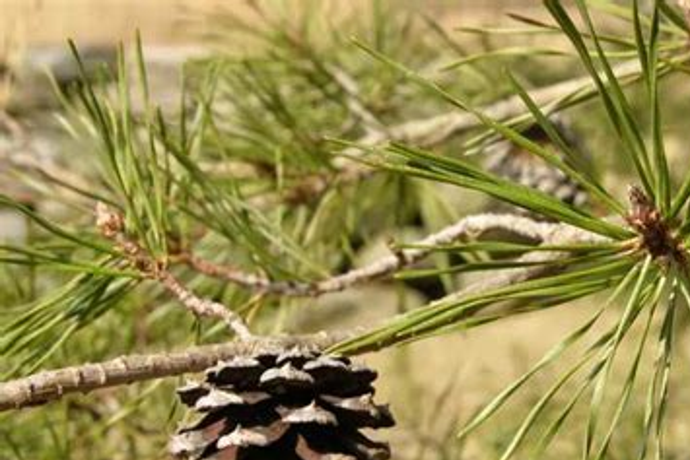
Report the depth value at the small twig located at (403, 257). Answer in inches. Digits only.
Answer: 17.1
